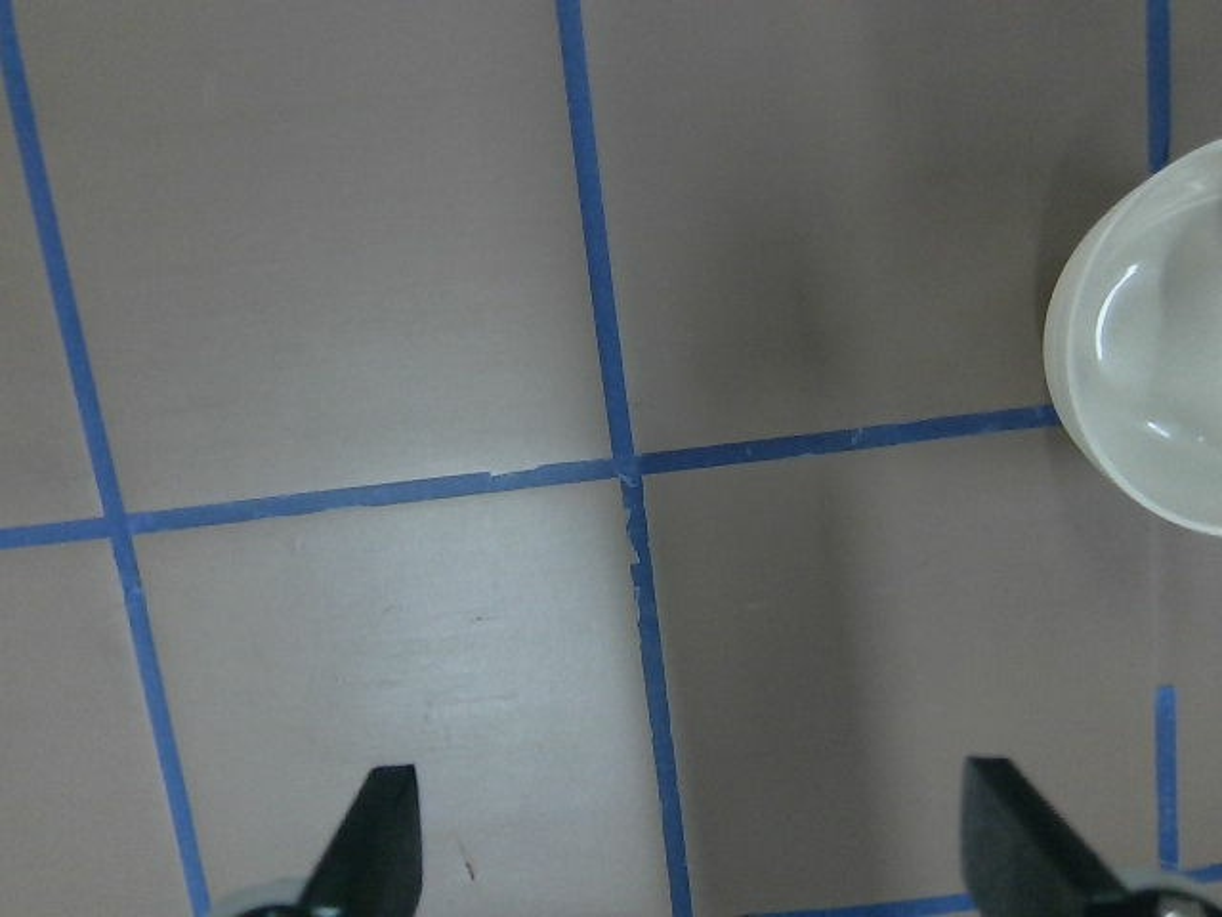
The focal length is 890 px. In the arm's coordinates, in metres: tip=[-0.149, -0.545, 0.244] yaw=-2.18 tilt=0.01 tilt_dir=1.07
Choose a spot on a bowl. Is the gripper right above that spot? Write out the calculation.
Bowl: at (1135, 310)
Going straight down, the gripper lands at: (651, 524)
Error right in the image ≈ 0.214 m
Error up in the image ≈ 0.093 m
Image right, in the arm's axes = (cos(yaw), sin(yaw)) = (cos(-2.18), sin(-2.18)) = (-0.572, -0.820)
Image up, in the arm's axes = (-sin(yaw), cos(yaw)) = (0.820, -0.572)
Move = error right × image right + error up × image up = 0.214 × (-0.572, -0.820) + 0.093 × (0.820, -0.572) = (-0.046, -0.229) m
Target = tip + move = (-0.149, -0.545) + (-0.046, -0.229) = (-0.195, -0.774) m
Length of the move = √((-0.046)² + (-0.229)²) = 0.234 m
Lined up (within 0.02 m)? 0.234 ≥ 0.02, so no
